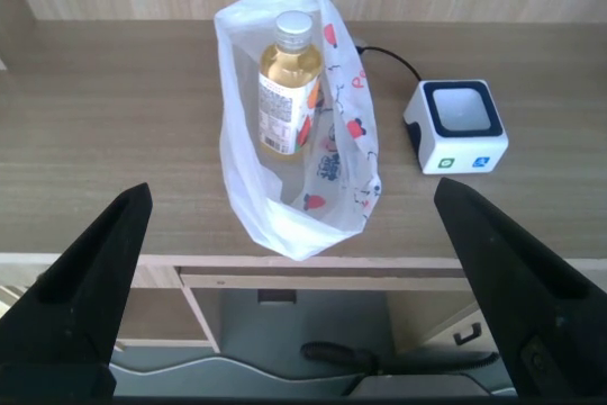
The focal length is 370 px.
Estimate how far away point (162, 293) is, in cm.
101.3
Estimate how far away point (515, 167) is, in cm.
50.1
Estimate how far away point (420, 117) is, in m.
0.482
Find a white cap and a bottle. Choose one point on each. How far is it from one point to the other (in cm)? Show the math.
White cap: at (293, 23), depth ≈ 36.2 cm
Bottle: at (291, 61), depth ≈ 38.1 cm
Gap in the image plane ≈ 3.0 cm
Depth gap = 38.1 - 36.2 = 1.9 cm
Total distance = sqrt(gap in the image plane^2 + depth gap^2) = sqrt(3.0^2 + 1.9^2) = 3.6 cm
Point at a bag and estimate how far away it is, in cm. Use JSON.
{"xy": [333, 189], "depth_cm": 46.5}
